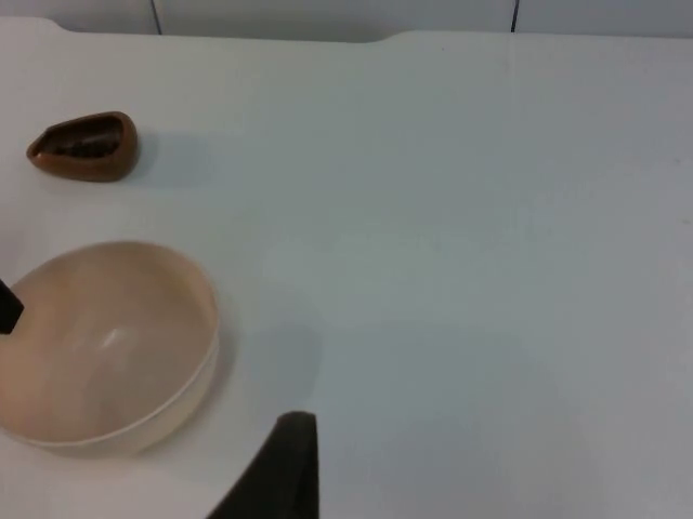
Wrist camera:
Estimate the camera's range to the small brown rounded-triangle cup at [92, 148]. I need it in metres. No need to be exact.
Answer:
Around 0.59 m.
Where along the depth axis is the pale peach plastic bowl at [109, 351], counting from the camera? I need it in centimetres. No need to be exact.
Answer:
The pale peach plastic bowl at [109, 351] sits about 46 cm away.
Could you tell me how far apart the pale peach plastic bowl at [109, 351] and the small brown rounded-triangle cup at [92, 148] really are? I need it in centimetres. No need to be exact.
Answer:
That's roughly 22 cm.
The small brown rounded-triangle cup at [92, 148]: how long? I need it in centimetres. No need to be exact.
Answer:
I make the small brown rounded-triangle cup at [92, 148] about 9 cm.
